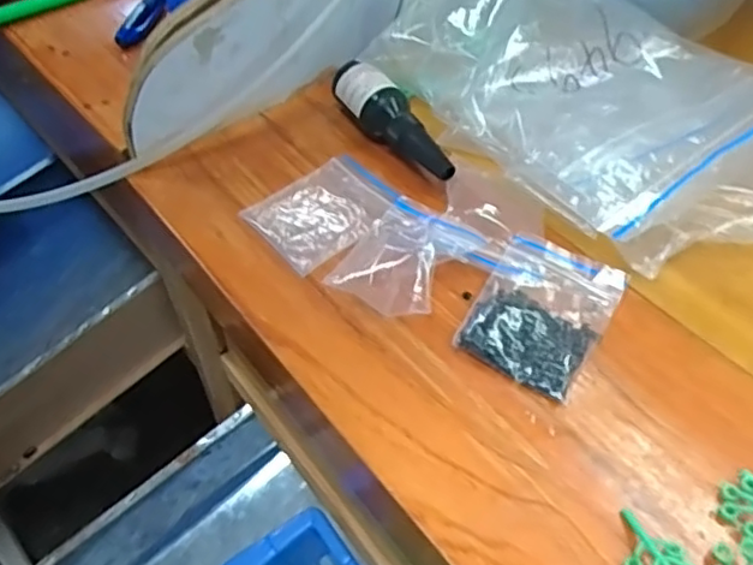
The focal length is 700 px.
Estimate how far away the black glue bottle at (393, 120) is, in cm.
35.4
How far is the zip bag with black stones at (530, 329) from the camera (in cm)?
28.7
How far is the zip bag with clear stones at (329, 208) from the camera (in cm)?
33.0
